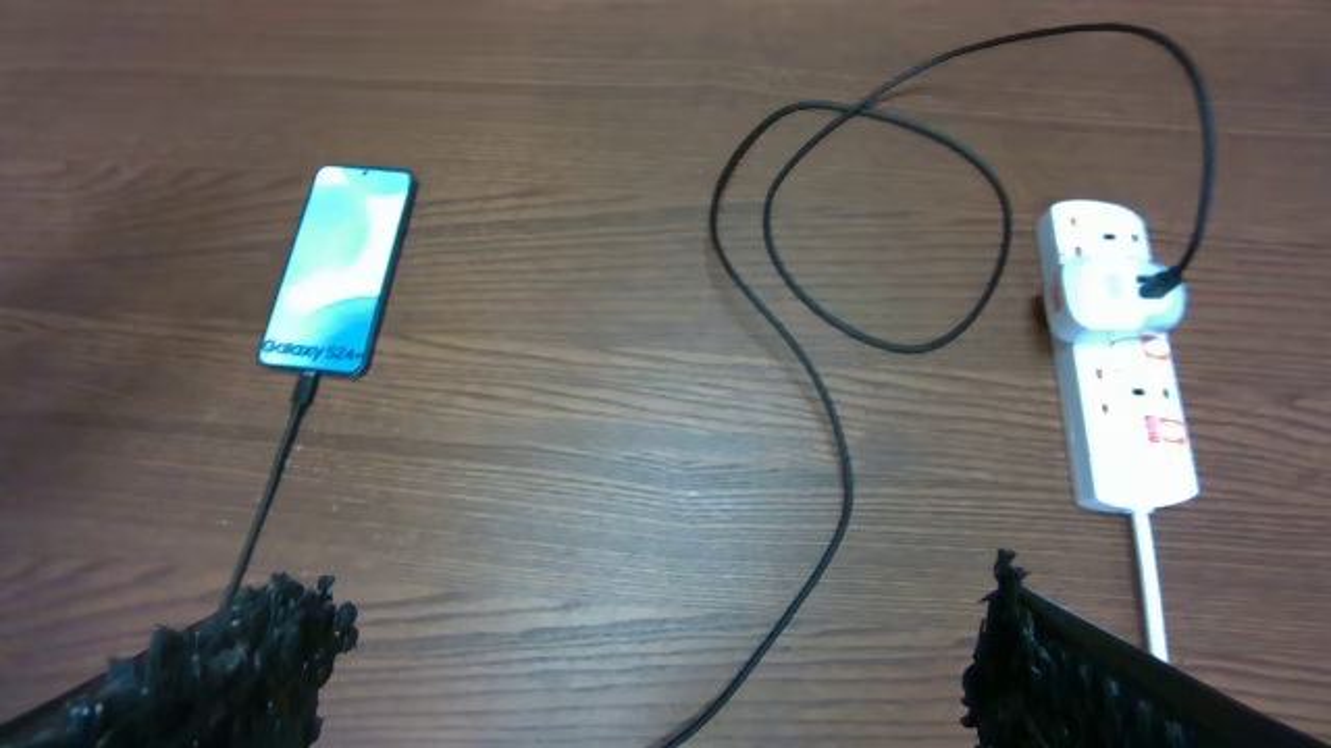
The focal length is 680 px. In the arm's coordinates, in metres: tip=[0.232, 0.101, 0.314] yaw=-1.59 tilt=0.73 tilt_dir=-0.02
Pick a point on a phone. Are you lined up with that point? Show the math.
Phone: pixel (335, 283)
Where the gripper would land if lowered vertically: (662, 591)
Offset right in the image ≈ -0.227 m
Offset up in the image ≈ 0.201 m
Image right, in the arm's axes = (cos(yaw), sin(yaw)) = (cos(-1.59), sin(-1.59)) = (-0.019, -1.000)
Image up, in the arm's axes = (-sin(yaw), cos(yaw)) = (1.000, -0.019)
Move = offset right × image right + offset up × image up = -0.227 × (-0.019, -1.000) + 0.201 × (1.000, -0.019) = (0.205, 0.223) m
Target = tip + move = (0.232, 0.101) + (0.205, 0.223) = (0.437, 0.324) m
Distance to move = √(0.205² + 0.223²) = 0.303 m
Lined up (within 0.02 m)? 0.303 ≥ 0.02, so no
